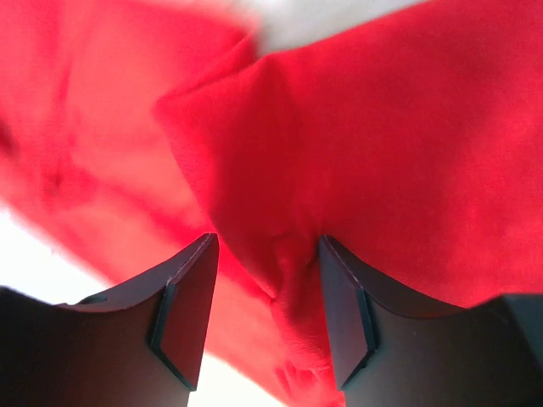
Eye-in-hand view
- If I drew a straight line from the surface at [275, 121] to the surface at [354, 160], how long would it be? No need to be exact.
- 4 centimeters
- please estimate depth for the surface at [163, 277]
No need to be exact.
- 9 centimeters
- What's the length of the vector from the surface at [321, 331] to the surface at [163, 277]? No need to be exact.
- 9 centimeters
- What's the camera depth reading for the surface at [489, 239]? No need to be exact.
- 12 centimeters
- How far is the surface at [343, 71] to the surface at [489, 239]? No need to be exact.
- 8 centimeters
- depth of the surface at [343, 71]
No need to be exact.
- 12 centimeters
